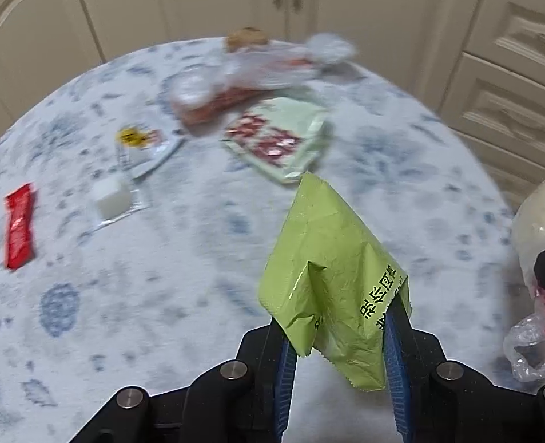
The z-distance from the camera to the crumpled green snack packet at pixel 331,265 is 106 millimetres.
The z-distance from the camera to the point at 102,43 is 1105 millimetres.
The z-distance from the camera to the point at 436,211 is 233 millimetres.
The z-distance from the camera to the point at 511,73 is 590 millimetres.
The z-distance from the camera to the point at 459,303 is 197 millimetres.
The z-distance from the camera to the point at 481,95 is 677 millimetres.
